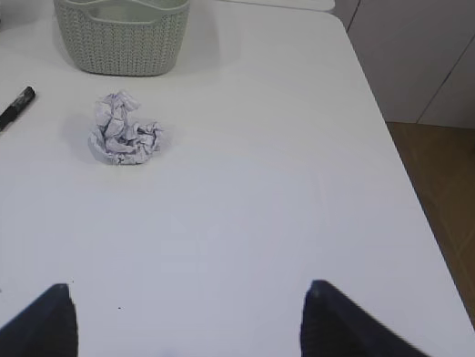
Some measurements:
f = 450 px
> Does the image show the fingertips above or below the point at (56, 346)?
above
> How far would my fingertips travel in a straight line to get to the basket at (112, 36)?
42.0 cm
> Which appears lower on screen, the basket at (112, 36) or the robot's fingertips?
the robot's fingertips
